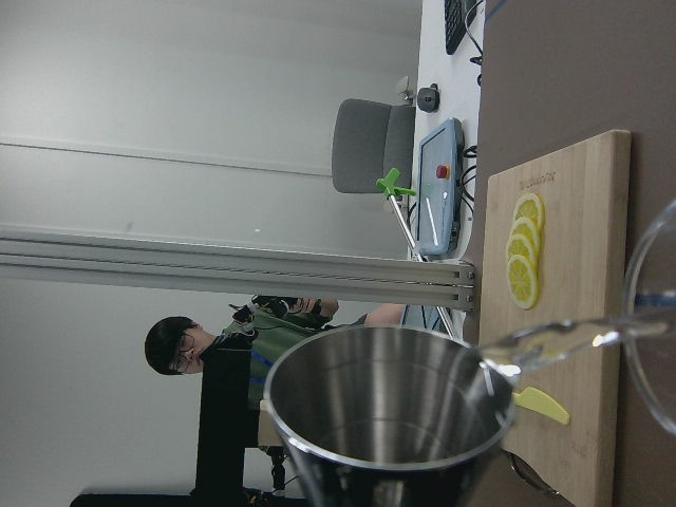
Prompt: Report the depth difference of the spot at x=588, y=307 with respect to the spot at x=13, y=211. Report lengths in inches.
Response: Roughly -77.4 inches.

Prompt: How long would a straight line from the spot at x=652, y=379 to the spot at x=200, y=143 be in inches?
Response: Roughly 96.4 inches.

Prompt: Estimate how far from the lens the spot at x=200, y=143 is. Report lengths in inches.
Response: Roughly 99.4 inches.

